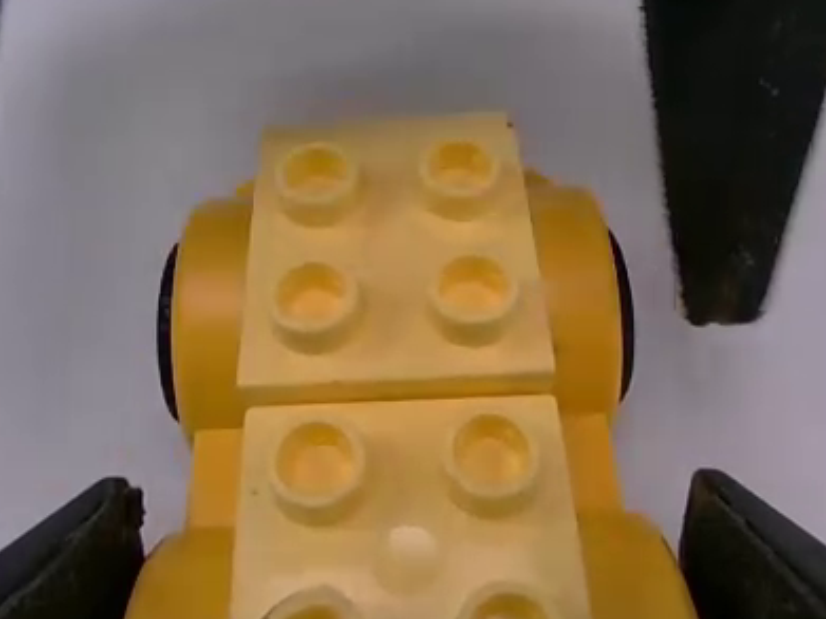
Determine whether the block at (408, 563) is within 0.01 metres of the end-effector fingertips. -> no
